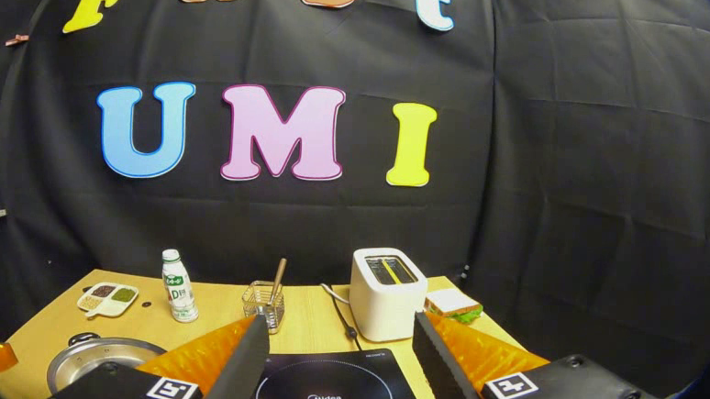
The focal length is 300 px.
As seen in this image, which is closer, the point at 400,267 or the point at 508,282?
the point at 400,267

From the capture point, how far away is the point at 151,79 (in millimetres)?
666

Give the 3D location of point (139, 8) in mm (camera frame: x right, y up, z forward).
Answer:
(-702, 711, 557)

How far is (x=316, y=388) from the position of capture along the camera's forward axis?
36.8cm

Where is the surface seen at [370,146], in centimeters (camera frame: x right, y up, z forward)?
(5.0, 19.3, 92.7)

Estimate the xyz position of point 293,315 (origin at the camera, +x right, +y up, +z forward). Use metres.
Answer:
(-0.150, -0.327, 0.668)

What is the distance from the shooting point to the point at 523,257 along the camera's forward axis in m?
0.94

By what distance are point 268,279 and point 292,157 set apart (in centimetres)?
47.2

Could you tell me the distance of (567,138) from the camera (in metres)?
0.80

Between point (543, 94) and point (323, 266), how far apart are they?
1.07m

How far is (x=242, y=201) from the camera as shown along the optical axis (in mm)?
858

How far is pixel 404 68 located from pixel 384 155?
354 mm

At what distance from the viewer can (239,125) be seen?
79.3cm

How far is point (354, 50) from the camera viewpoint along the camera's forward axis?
841 mm

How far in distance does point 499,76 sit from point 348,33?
2.130 ft

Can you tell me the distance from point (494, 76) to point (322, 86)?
2.419 ft

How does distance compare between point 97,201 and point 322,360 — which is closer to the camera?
point 322,360

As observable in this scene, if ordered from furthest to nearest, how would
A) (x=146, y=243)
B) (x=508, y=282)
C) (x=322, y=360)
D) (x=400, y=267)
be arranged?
1. (x=508, y=282)
2. (x=146, y=243)
3. (x=400, y=267)
4. (x=322, y=360)

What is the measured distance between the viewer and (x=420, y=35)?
893mm

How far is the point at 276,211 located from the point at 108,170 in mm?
596

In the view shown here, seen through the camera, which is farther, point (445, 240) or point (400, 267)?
point (445, 240)

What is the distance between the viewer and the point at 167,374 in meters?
0.07

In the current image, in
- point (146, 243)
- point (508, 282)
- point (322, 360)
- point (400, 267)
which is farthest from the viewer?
point (508, 282)
